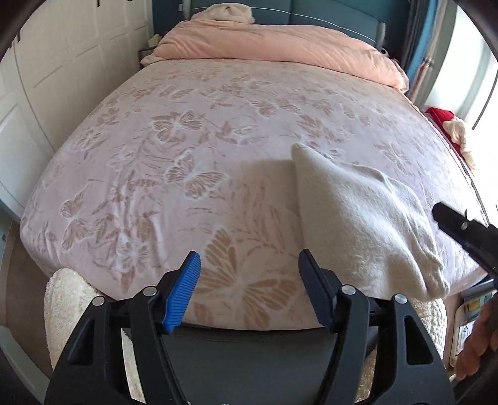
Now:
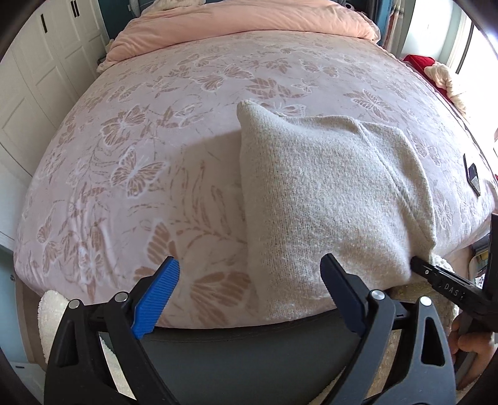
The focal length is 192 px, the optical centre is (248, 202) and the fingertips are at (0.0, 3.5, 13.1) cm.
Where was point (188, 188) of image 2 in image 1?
[249, 203]
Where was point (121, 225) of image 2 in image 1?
[177, 222]
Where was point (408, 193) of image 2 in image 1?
[417, 230]
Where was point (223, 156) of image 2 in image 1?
[278, 181]
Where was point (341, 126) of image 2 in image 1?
[371, 174]
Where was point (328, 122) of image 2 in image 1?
[361, 169]
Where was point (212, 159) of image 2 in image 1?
[270, 182]
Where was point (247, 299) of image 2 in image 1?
[292, 305]
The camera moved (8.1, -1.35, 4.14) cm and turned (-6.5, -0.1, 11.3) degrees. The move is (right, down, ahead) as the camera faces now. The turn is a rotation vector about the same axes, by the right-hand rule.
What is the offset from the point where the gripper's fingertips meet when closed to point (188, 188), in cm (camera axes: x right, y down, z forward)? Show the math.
Match in image 1: (249, 203)
Lens distortion: small
Corrected for the turn = (249, 203) rotated by (6.5, 0.1, -11.3) degrees = (247, 181)
Disparity in x = 247 − 188 = 59 px
Pixels from centre = 247 − 248 = -1 px
Depth = (focal length × move right − pixels from centre × move ahead) / disparity = (192 × 8.1 − (-1) × 4.14) / 59 = (1555.2 − (-4.14)) / 59 = 1559.34 / 59 = 26.4 cm
Right of the camera ≈ -8.6 cm
Down from the camera ≈ -2.1 cm
From the fingertips = (right, down, depth) − fingertips = (-8.6, -2.1, 26.4) − (0.0, 3.5, 13.1) = (-8.6, -5.6, 13.3) cm
Between the fingers? no
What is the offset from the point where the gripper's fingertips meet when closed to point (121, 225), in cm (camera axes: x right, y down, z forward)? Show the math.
Match in image 1: (177, 222)
Lens distortion: too large to triangulate
Depth ≈ 22.9 cm
Right of the camera ≈ -18.0 cm
Down from the camera ≈ 3.1 cm
From the fingertips = (right, down, depth) − fingertips = (-18.0, 3.1, 22.9) − (0.0, 3.5, 13.1) = (-18.0, -0.4, 9.8) cm
Between the fingers? no
